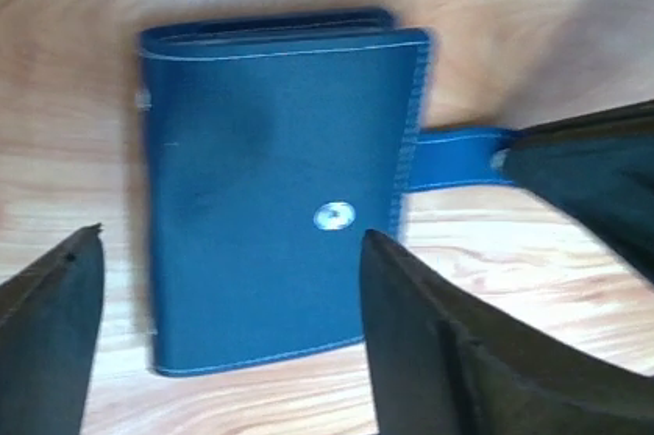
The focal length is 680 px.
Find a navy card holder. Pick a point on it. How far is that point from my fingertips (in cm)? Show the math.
Where the fingertips would meet: pixel (230, 241), depth ≈ 14.9 cm
Navy card holder: pixel (281, 94), depth ≈ 15.6 cm
Ahead = object depth − fingertip depth = 15.6 − 14.9 = 0.7 cm
Right of the fingertips ≈ 1.2 cm
Down from the fingertips ≈ -3.3 cm
Distance = √(ahead² + right² + down²) = √(0.7² + 1.2² + (-3.3)²) = 3.6 cm
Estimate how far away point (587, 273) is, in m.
0.282
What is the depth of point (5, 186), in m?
0.172
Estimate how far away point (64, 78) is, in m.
0.165
